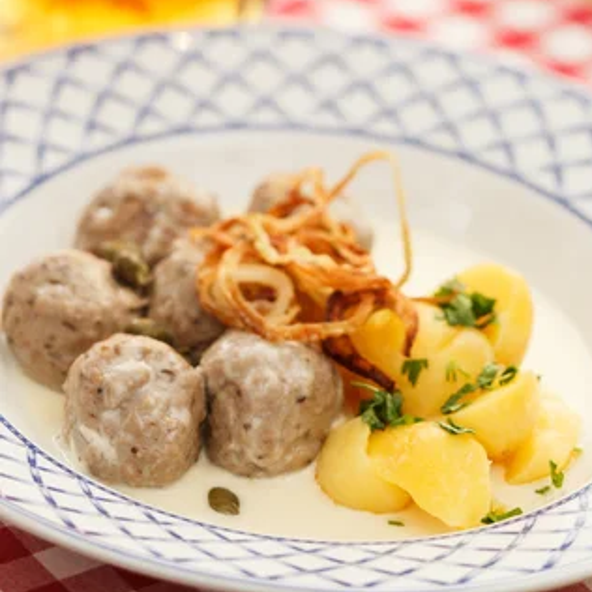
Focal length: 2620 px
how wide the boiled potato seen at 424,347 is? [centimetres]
Approx. 3.4 centimeters.
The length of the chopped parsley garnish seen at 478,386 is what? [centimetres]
Approx. 2.3 centimeters.
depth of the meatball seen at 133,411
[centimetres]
Approx. 65.7 centimeters.
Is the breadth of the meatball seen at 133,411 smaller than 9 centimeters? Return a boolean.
True
